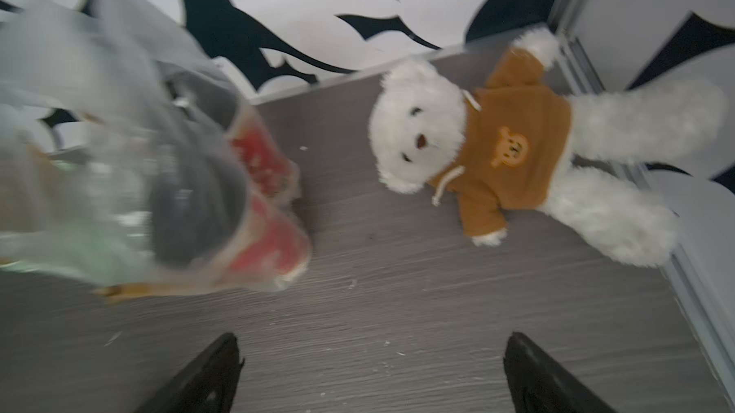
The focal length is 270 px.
I need the approach-axis distance from the fingertips to the brown hoodie @ (508, 145). Roughly is fine.
=> around 22 cm
How far should you strafe to line up with the brown hoodie @ (508, 145)? Roughly is fine.
=> 14 cm to the right
